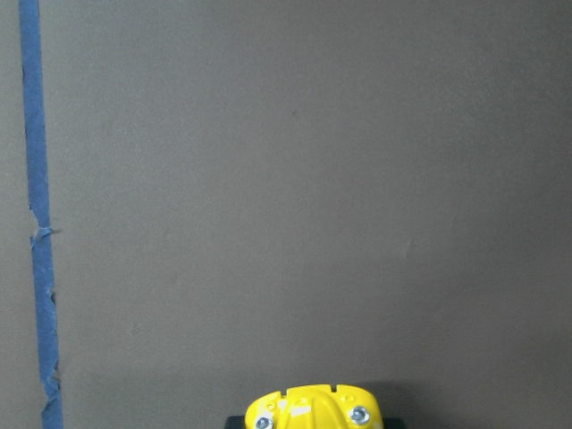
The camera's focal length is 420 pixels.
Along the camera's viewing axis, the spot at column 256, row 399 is 7.0 inches out.
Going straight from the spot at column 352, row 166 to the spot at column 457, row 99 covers 2.0 inches.
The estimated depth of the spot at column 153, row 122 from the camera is 7.4 inches.
